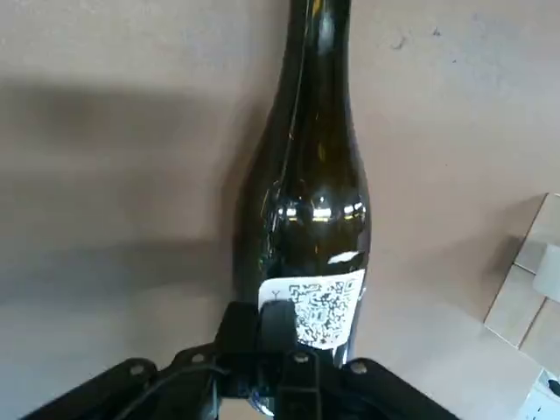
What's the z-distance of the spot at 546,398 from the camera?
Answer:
Around 195.1 centimetres
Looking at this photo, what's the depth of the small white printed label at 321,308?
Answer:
Around 18.0 centimetres
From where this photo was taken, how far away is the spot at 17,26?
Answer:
Around 15.1 centimetres
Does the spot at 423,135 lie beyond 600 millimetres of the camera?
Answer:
No
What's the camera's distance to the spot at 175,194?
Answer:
Around 21.2 centimetres
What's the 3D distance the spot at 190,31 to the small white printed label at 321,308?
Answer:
Around 16.4 centimetres
